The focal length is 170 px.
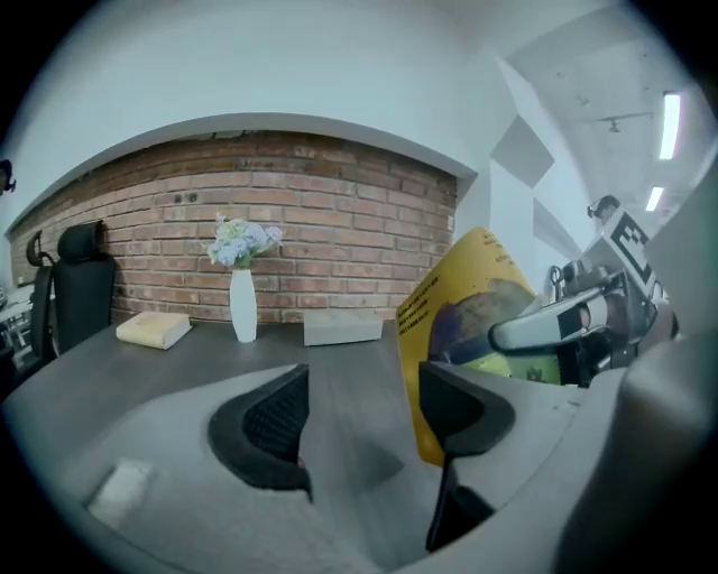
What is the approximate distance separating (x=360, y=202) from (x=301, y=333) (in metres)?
0.51

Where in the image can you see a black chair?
(73, 280)

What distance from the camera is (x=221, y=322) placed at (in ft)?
1.69

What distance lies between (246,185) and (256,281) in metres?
0.34

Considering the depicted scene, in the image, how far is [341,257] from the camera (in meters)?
0.60

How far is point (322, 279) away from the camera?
599 mm

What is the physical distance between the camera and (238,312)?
412 millimetres

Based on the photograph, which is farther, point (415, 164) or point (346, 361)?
point (415, 164)

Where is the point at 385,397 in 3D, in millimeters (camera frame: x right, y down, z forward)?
(48, 234, 308)

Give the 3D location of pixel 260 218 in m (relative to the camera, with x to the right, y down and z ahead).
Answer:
(-0.339, -0.220, 0.502)

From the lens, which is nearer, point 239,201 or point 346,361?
point 346,361

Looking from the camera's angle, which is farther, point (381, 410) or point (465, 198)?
point (465, 198)

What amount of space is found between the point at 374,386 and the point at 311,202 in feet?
1.90

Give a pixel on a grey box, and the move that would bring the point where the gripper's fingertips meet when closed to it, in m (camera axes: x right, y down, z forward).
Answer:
(343, 329), offset (-0.061, 0.081, 0.379)

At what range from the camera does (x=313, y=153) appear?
500 millimetres

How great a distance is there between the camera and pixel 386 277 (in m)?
0.67

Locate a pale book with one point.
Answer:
(154, 329)

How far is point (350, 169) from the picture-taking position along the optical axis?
1.801 feet

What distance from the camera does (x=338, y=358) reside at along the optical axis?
431mm

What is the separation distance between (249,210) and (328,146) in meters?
0.36
